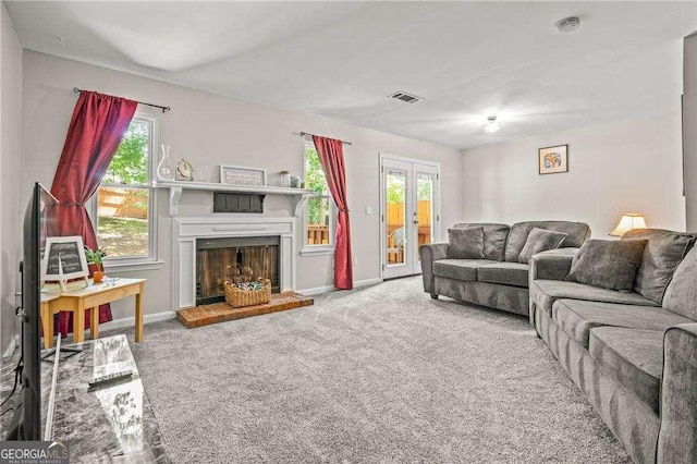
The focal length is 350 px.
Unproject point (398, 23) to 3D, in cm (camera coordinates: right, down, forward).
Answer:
(36, -150, 252)

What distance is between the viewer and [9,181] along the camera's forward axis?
2449mm

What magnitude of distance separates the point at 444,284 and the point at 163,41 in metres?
3.60

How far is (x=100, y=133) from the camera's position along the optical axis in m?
3.07

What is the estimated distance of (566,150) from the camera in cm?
551

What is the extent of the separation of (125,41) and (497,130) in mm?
4410

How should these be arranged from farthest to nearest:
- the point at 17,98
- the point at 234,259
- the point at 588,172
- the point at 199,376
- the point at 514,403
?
the point at 588,172 > the point at 234,259 > the point at 17,98 > the point at 199,376 > the point at 514,403

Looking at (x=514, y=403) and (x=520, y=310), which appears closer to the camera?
(x=514, y=403)

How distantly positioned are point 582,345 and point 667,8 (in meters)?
2.32

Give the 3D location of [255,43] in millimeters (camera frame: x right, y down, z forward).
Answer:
(-736, -1493, 2768)

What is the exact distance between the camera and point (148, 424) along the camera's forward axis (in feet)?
3.46

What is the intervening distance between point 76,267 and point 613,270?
3.91 meters

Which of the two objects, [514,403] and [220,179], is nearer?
[514,403]

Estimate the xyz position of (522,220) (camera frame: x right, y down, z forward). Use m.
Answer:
(3.01, -0.20, 6.07)

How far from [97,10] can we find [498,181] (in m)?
5.99

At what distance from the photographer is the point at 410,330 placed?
311cm

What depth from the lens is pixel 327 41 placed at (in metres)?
2.76

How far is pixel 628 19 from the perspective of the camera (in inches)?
96.3

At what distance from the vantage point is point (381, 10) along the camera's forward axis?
2355mm

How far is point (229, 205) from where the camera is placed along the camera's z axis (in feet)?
12.7

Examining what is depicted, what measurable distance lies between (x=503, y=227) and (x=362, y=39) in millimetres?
2844

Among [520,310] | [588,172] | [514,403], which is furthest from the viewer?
[588,172]

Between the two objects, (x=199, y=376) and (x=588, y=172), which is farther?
(x=588, y=172)
